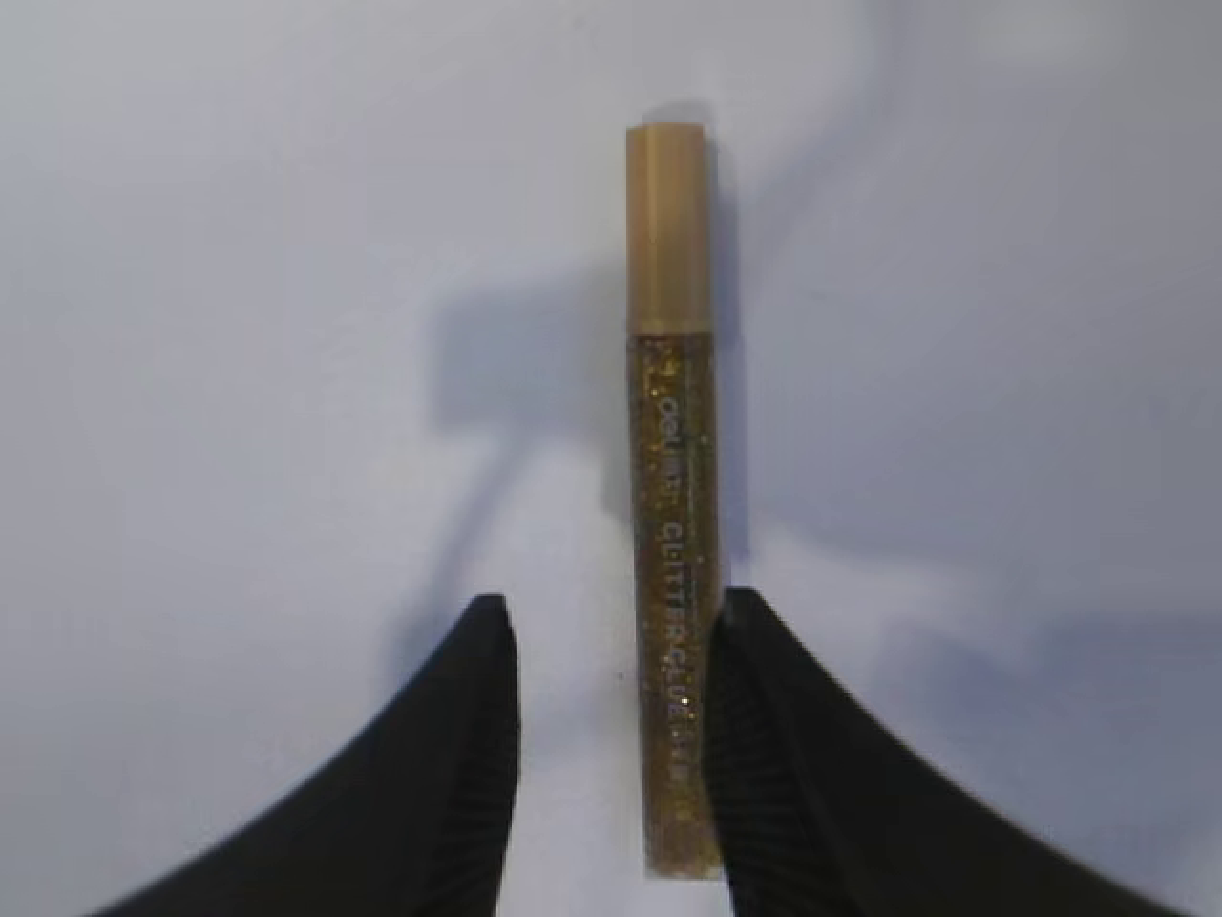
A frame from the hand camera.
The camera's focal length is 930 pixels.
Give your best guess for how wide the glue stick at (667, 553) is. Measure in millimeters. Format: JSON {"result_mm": 14}
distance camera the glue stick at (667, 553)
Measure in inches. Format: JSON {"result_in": 6.1}
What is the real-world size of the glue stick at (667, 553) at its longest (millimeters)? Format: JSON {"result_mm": 127}
